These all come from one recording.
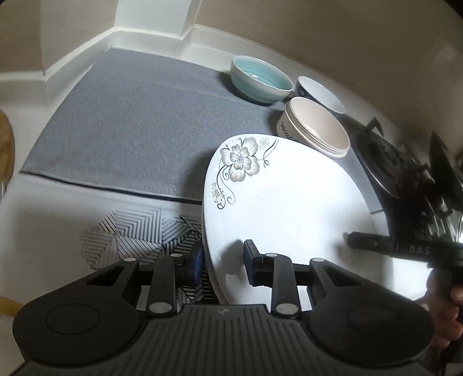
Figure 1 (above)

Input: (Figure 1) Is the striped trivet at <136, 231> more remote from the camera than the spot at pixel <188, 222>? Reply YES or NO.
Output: NO
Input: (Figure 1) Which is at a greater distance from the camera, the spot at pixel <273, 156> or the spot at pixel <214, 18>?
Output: spot at pixel <214, 18>
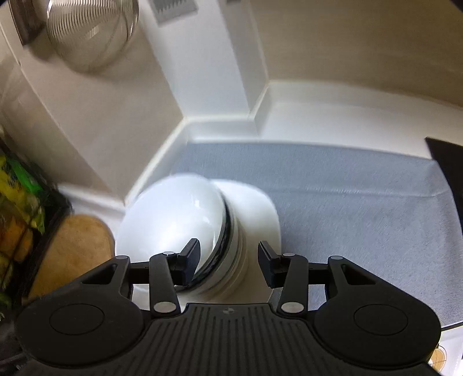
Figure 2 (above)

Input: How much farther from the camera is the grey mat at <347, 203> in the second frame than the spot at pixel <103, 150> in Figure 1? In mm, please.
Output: 78
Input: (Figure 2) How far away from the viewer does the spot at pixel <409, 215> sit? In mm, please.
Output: 236
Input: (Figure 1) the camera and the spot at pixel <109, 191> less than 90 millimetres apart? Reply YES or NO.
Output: NO
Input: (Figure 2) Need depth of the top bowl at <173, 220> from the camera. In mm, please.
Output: 175
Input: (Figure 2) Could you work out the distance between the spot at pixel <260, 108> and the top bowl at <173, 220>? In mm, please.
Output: 334
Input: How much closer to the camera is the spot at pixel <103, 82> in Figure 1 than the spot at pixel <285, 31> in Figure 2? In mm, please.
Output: 88
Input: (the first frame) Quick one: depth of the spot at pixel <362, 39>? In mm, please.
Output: 394
